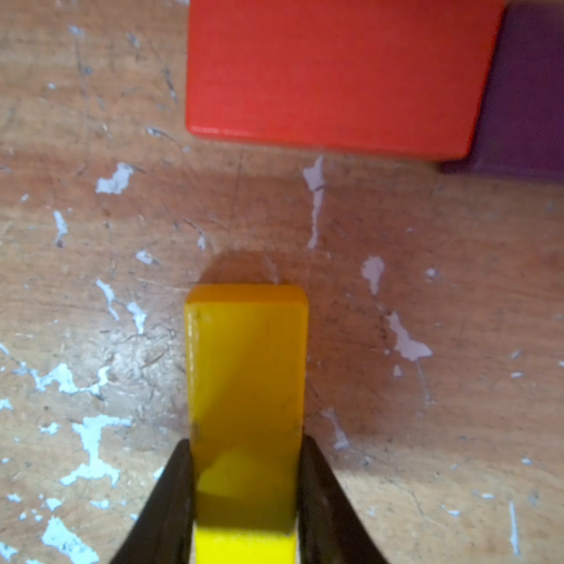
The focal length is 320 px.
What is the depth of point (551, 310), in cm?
8.5
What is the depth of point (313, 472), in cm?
7.8
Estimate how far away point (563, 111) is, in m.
0.062
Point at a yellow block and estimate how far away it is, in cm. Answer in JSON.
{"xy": [247, 322], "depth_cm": 7.5}
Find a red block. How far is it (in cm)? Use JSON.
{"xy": [348, 75], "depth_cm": 6.3}
